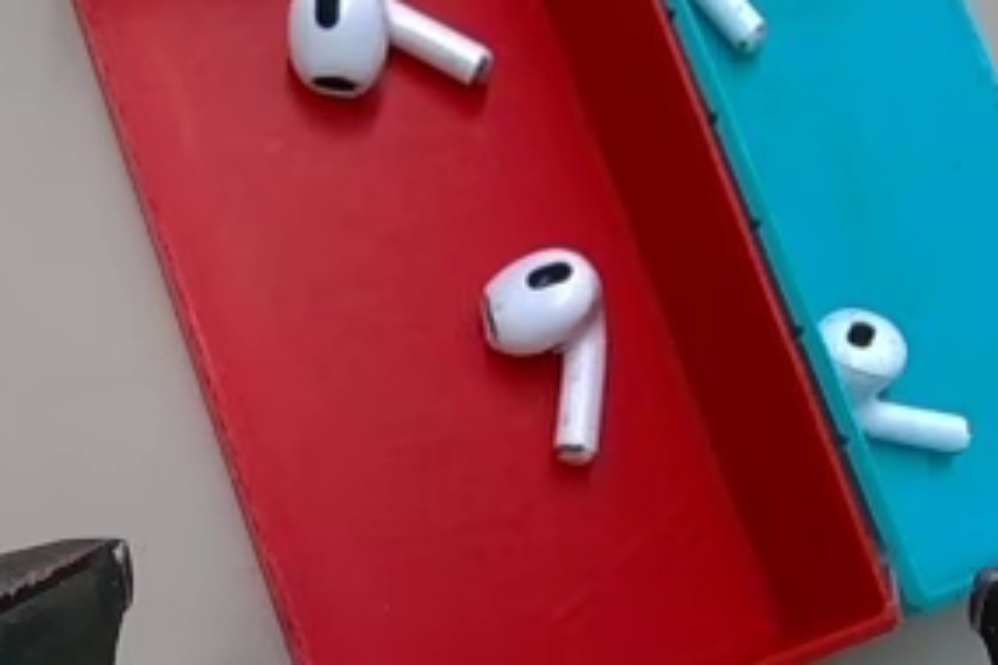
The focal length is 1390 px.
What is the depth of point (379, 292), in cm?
20.6
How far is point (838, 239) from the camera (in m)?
0.225
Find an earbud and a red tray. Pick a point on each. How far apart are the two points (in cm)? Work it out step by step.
Earbud: at (344, 22), depth ~ 20.0 cm
Red tray: at (491, 607), depth ~ 19.8 cm
Gap across the image ~ 8.7 cm
Depth gap = 20.0 - 19.8 = 0.2 cm
Straight-line distance = sqrt(gap across the image**2 + depth gap**2) = sqrt(8.7**2 + 0.2**2) = 8.7 cm
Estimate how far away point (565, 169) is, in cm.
21.6
